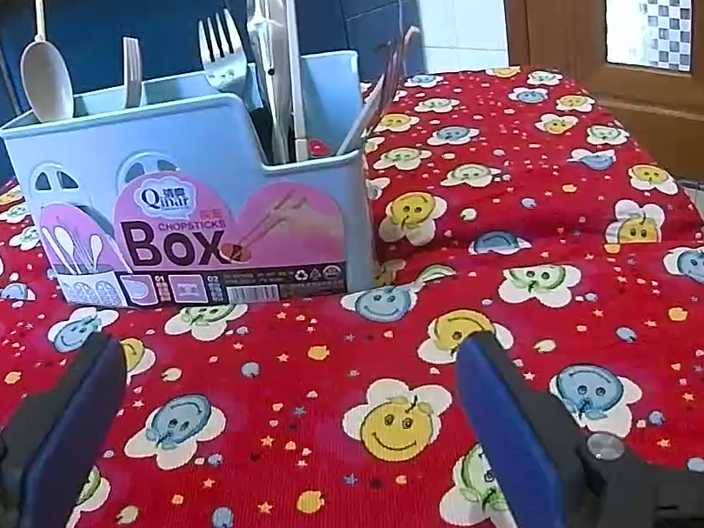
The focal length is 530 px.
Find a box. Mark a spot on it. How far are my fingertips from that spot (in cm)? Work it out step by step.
Where the fingertips would meet: at (292, 345), depth ≈ 12.9 cm
Box: at (154, 204), depth ≈ 25.1 cm
Forward = object depth - fingertip depth = 25.1 - 12.9 = 12.2 cm
Right of the fingertips ≈ -6.5 cm
Down from the fingertips ≈ -3.4 cm
Total distance = √(forward² + right² + down²) = √(12.2² + (-6.5)² + (-3.4)²) = 14.2 cm
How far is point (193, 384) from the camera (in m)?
0.221
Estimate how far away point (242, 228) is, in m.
0.253
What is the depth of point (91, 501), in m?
0.169
